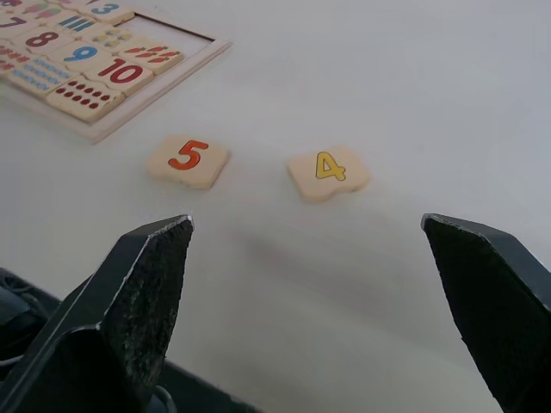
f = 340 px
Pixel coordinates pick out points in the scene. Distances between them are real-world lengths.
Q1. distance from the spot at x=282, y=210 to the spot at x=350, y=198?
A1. 3.2 centimeters

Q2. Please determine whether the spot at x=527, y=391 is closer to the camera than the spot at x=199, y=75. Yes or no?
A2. Yes

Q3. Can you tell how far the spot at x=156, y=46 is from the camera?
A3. 23.0 centimeters

